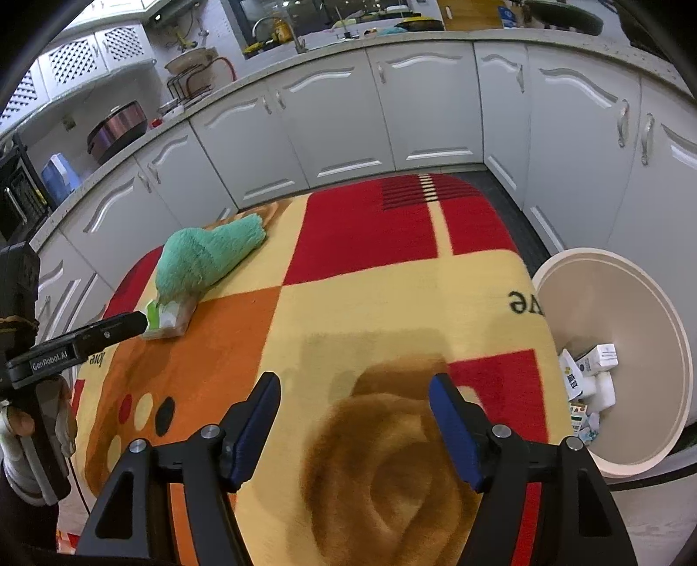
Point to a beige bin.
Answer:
[619,305]

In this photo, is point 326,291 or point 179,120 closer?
point 326,291

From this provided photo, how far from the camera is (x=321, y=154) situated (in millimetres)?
1160

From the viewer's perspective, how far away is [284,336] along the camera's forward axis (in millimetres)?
186

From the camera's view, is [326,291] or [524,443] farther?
[326,291]

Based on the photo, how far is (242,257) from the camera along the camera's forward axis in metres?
0.25

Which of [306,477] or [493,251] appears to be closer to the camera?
[306,477]

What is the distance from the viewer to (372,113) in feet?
3.19

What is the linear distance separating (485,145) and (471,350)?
1.32 m

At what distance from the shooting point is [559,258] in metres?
0.24

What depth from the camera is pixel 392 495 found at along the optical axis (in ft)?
0.36

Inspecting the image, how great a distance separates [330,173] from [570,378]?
4.303ft

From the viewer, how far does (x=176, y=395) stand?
7.11 inches

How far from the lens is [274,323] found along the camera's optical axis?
0.644 feet

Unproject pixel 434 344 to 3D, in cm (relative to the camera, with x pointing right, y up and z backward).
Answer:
(4.9, -2.1, -15.3)

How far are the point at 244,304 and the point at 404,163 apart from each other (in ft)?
4.11

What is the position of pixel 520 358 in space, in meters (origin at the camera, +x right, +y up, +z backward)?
(0.098, -0.028, -0.132)

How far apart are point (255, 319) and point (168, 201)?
1072 mm
